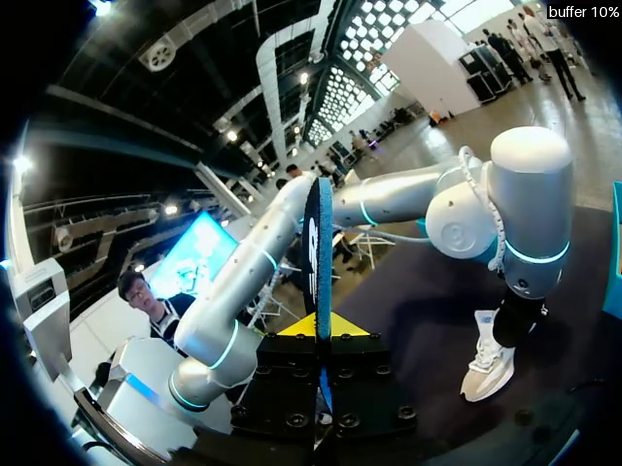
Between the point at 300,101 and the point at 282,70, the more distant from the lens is the point at 300,101.
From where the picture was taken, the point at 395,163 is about 494 centimetres away.
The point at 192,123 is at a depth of 411 centimetres.
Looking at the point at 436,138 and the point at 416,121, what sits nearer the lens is the point at 436,138.
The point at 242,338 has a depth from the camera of 35 centimetres.
